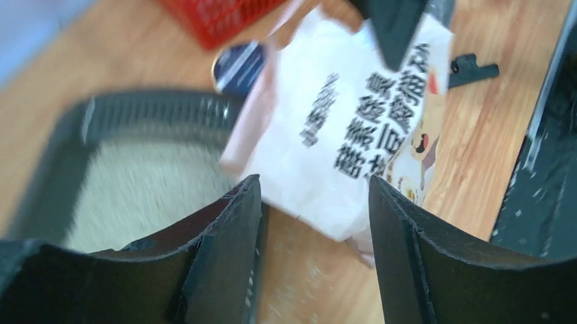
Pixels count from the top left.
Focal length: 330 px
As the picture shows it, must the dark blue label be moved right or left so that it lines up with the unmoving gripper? Right.
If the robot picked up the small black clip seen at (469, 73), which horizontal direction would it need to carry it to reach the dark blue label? Left.
